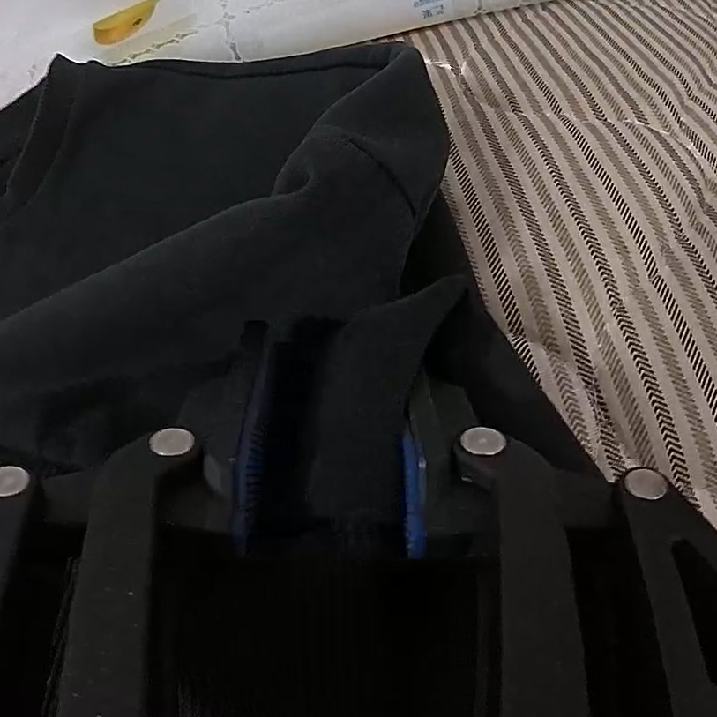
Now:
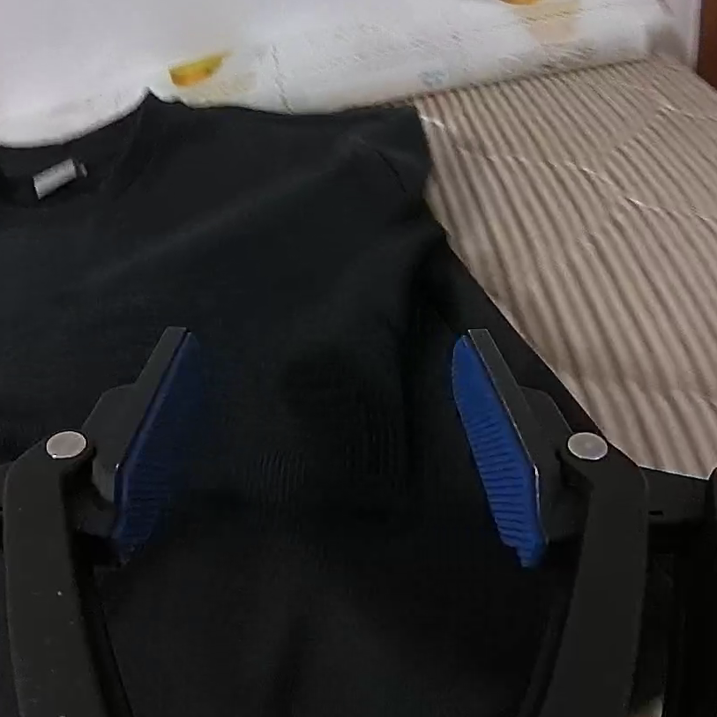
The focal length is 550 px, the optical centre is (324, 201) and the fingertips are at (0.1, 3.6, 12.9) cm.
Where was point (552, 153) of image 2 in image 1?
[609, 106]
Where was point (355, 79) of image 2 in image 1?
[326, 13]
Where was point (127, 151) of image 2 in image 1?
[31, 137]
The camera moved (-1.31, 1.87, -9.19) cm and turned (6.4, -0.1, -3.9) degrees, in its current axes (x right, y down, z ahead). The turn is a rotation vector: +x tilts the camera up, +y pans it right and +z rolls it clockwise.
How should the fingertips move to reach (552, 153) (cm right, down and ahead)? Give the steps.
In image 1: (609, 106)
Lens distortion: too large to triangulate
Depth by eye ≈ 28.8 cm
Right of the camera ≈ 12.7 cm
Down from the camera ≈ -2.7 cm
From the fingertips = (right, down, depth) − fingertips = (12.7, -2.7, 28.8) − (0.1, 3.6, 12.9) = (12.6, -6.3, 15.9) cm
Would closing now pinch that exact spot? no
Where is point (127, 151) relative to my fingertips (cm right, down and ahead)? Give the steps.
In image 1: (31, 137)
Lens distortion: too large to triangulate
Depth by eye ≈ 33.2 cm
Right of the camera ≈ -12.5 cm
Down from the camera ≈ -3.2 cm
From the fingertips = (right, down, depth) − fingertips = (-12.5, -3.2, 33.2) − (0.1, 3.6, 12.9) = (-12.6, -6.8, 20.3) cm
Would closing now pinch that exact spot? no
